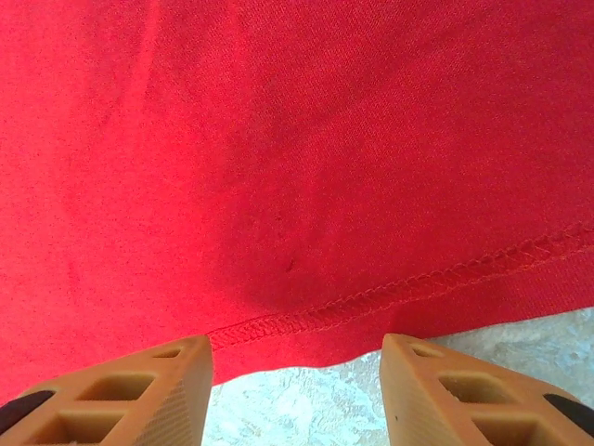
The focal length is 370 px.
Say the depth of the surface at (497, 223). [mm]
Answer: 85
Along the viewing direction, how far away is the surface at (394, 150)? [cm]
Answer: 8.8
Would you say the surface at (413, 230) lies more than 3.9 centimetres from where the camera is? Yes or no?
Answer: Yes.
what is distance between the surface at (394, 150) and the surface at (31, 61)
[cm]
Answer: 11.3
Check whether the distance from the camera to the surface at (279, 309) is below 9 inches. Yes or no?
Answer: Yes.
